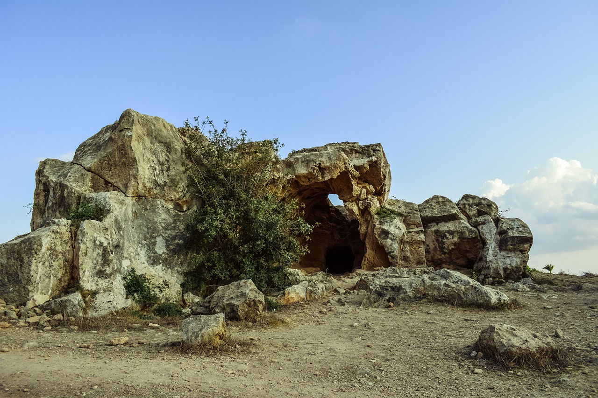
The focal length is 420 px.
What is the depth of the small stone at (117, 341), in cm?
666.8
